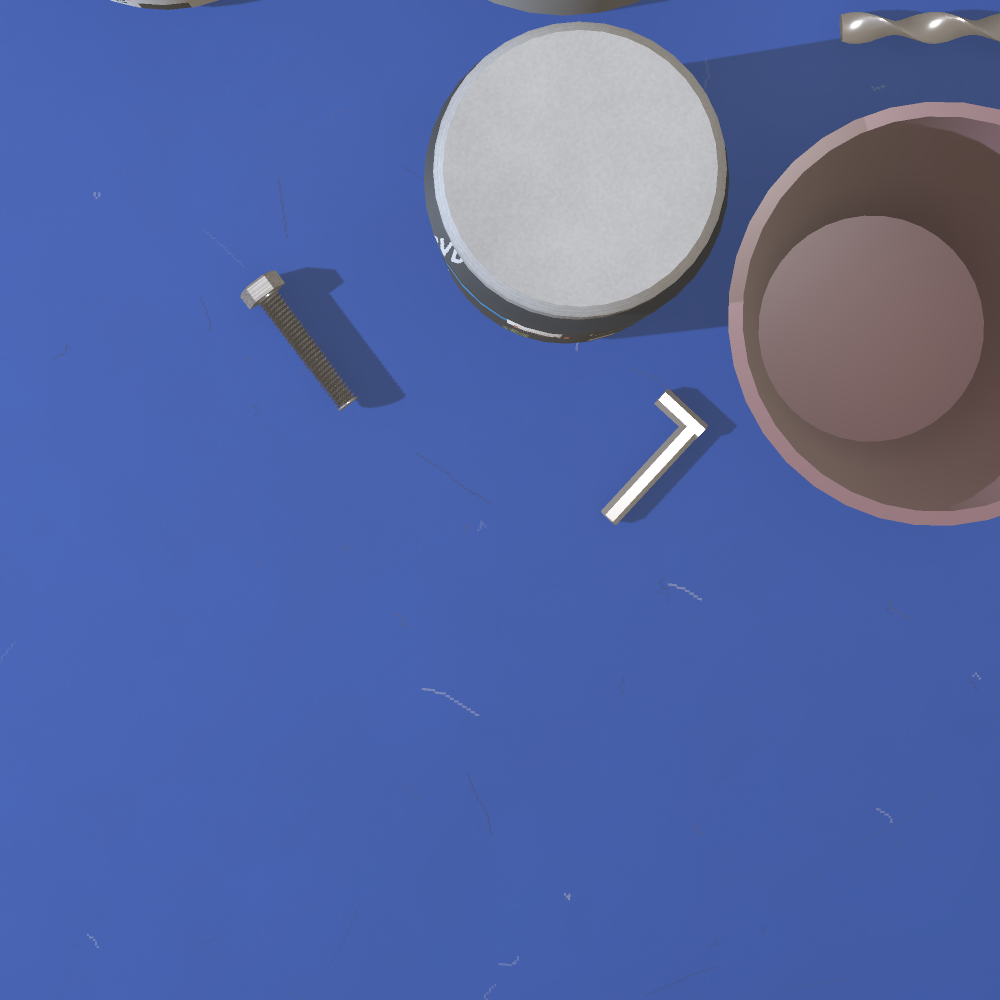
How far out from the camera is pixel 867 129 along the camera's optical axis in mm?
408

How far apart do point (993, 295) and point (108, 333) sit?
0.216 meters

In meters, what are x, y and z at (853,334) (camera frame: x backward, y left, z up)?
(-0.486, -0.086, 0.041)

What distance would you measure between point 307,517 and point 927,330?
15.9cm

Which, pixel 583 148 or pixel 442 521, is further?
pixel 442 521

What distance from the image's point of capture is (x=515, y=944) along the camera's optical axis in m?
0.497

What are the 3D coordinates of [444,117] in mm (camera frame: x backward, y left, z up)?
(-395, 11, 76)

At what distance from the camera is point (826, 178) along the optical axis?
1.421ft

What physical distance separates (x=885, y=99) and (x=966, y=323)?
5.8 centimetres

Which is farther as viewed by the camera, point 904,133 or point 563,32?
point 904,133

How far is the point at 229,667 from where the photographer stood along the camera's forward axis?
19.44 inches

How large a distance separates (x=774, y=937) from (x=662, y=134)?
213 mm

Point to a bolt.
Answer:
(296, 335)

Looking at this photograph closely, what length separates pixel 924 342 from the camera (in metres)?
0.486

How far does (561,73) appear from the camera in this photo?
1.288ft

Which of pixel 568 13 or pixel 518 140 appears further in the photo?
pixel 568 13

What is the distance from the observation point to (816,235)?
1.590 ft

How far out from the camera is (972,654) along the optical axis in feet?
1.620

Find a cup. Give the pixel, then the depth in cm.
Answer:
(881,314), 48.6 cm
